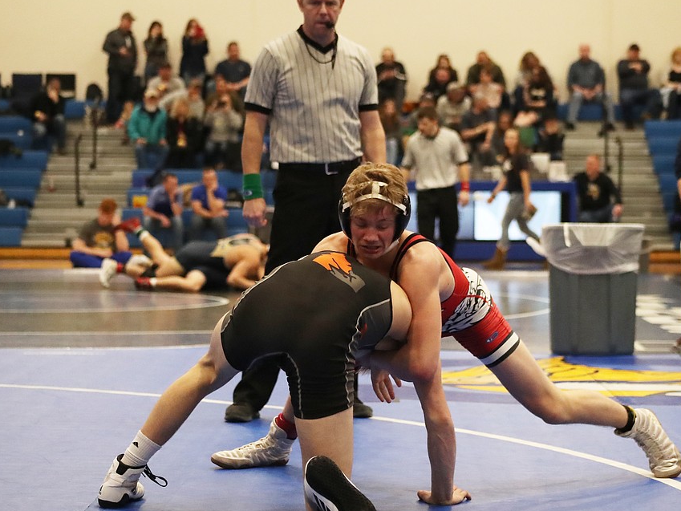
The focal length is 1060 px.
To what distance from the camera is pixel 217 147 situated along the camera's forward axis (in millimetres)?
16330

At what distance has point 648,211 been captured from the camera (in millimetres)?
16078

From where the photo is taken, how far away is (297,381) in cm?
279

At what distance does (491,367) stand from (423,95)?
545 inches

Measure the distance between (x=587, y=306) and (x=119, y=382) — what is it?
271 cm

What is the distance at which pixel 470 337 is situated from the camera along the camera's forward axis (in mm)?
3250

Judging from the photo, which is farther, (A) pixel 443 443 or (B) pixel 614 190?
(B) pixel 614 190

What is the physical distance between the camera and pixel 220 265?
1021cm

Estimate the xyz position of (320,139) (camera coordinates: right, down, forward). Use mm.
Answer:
(-82, -474, 4349)

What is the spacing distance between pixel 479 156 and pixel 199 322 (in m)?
9.33

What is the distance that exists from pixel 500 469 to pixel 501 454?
8.5 inches

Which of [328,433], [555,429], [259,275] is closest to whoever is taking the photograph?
[328,433]

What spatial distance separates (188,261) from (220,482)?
7.08 meters

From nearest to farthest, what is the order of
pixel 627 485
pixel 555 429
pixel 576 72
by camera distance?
1. pixel 627 485
2. pixel 555 429
3. pixel 576 72

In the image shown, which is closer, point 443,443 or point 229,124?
point 443,443

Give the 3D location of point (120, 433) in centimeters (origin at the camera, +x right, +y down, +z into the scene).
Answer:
(-82, 67, 396)

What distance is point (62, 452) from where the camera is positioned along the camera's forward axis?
3645mm

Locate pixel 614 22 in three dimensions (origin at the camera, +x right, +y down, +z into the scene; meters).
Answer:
(4.81, -4.08, 18.51)

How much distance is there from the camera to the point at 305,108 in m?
4.34

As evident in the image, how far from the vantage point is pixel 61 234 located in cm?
1615

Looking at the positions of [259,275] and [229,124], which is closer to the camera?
[259,275]

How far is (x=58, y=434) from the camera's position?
3.94m

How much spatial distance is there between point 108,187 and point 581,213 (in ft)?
24.7
